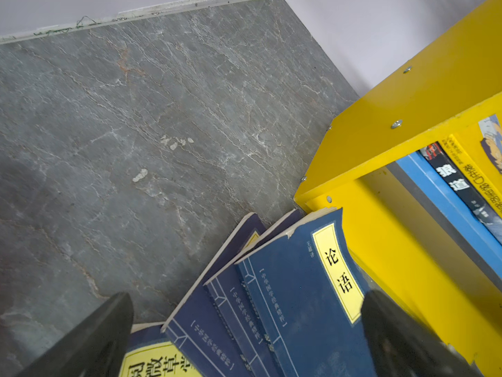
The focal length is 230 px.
Which way should the camera pan to push the thin yellow book out of the frame as quickly as possible: right or left?
Left

If something struck the thin yellow book on its right as seen in the photo, would the thin yellow book move toward the edge or the middle of the frame?
The middle

